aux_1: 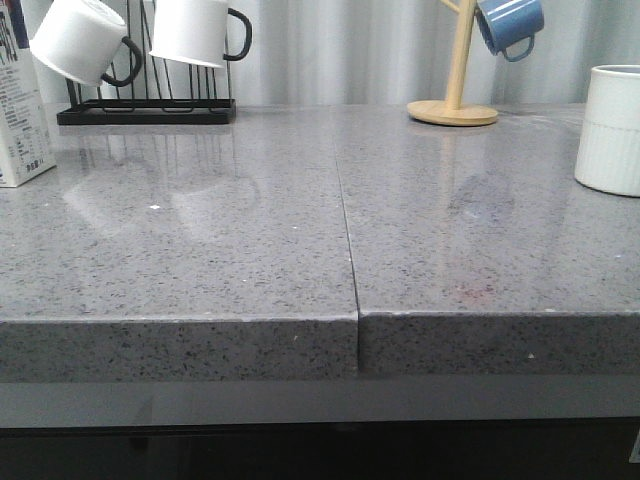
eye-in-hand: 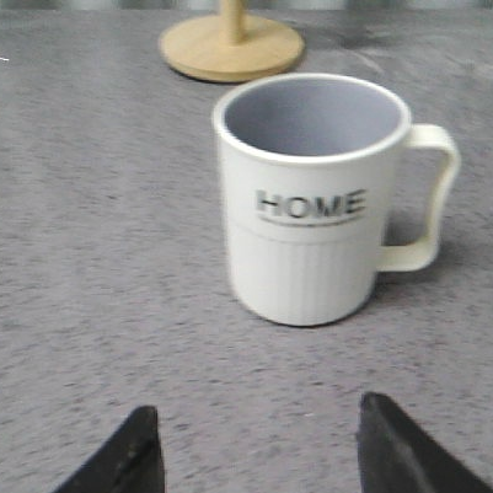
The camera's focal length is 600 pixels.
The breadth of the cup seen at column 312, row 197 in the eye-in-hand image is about 10.7 cm.
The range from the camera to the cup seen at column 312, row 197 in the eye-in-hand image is 24.3 cm.
